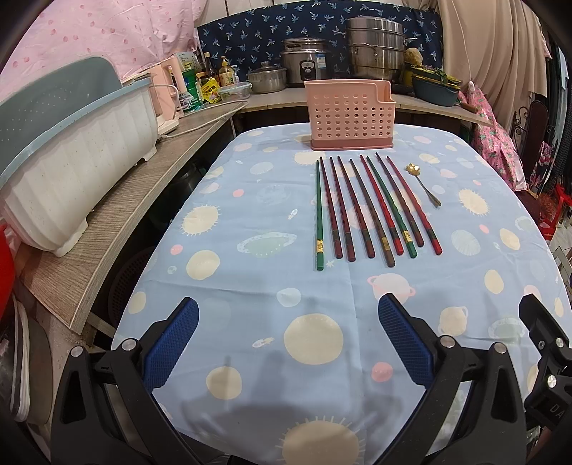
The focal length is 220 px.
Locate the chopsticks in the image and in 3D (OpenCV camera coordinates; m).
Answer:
(372,207), at (0.118, -0.033, 0.286)

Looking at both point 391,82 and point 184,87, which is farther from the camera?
point 391,82

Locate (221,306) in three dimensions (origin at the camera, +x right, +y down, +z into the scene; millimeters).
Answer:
(-69, 79, 217)

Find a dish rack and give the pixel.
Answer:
(72, 154)

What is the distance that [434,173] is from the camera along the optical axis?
1.100ft

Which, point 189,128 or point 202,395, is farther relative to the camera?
point 189,128

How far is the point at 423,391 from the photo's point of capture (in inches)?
4.90

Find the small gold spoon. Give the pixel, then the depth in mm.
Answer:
[424, 182], 318 mm

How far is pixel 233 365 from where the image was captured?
171 millimetres

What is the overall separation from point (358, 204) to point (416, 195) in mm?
104

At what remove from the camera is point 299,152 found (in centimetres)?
43.7

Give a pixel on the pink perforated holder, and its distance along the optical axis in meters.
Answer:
(350, 114), 0.375 meters

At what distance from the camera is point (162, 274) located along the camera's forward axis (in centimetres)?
25.7

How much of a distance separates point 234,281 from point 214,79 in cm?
105.8

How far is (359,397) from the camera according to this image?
137 mm

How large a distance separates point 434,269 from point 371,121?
0.324 metres

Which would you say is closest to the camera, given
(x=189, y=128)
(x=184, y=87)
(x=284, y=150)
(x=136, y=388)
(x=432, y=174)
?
(x=136, y=388)

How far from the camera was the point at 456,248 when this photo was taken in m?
0.220

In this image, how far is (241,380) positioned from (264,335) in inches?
1.94

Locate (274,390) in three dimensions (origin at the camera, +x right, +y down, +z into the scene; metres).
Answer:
(-0.010, 0.135, 0.152)

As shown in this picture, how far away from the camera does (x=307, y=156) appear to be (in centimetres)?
41.9
